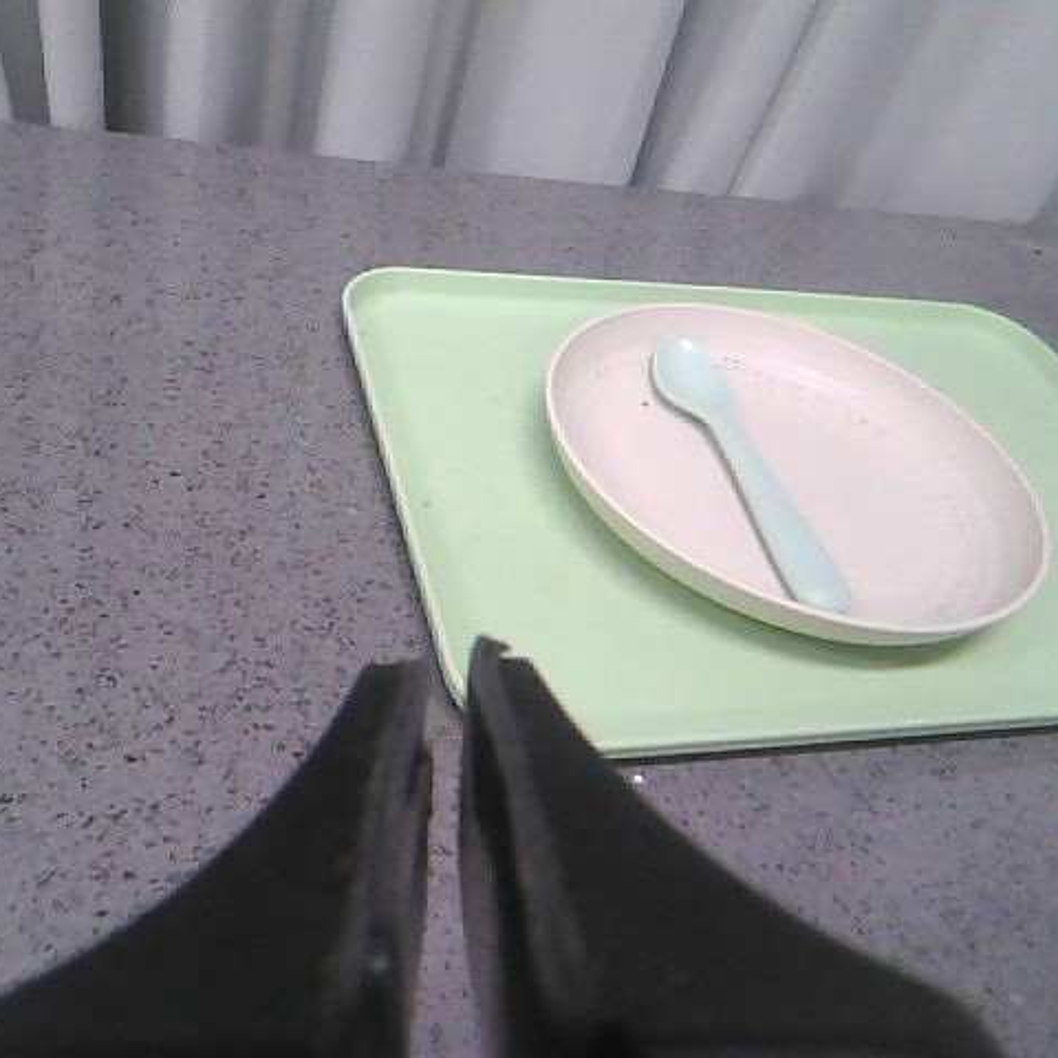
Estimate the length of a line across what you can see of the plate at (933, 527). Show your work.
True size ≈ 19.2 cm
Edge pixels: (554, 357), (1029, 595)
Apparent size = √((1029 - 554)² + (595 - 357)²) = 531 px
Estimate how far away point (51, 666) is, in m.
0.308
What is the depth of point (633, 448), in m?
0.439
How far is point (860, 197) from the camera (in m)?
0.728
